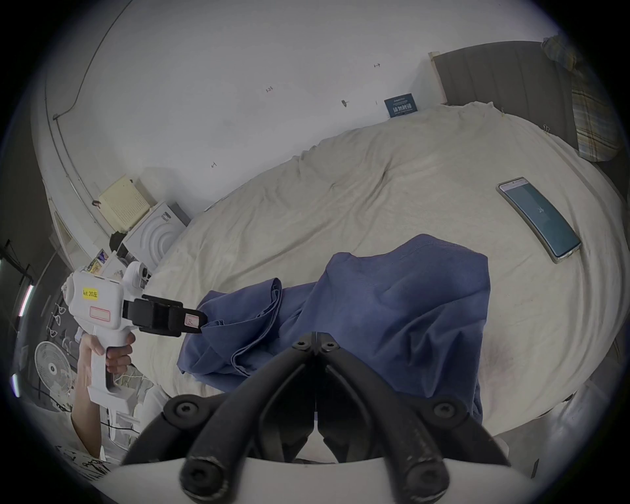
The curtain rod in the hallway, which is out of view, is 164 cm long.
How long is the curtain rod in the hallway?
164 cm
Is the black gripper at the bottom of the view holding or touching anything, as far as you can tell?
Its closed tips are at the dark blue cloth; no grip is clear.
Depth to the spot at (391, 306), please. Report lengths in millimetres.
approx. 132mm
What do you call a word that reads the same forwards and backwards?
A palindrome
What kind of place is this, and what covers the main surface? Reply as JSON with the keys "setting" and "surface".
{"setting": "indoor room with a bed", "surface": "pale, wrinkled sheet"}
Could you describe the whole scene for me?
A wide fisheye view looks over a bed with a pale, wrinkled sheet, where a dark blue piece of fabric and a phone are lying. On the left, a hand holds a white handheld device with a black gripper near the fabric, and another black gripper reaches in from the bottom. Behind the bed is a plain white wall, with a grey headboard at the upper right.
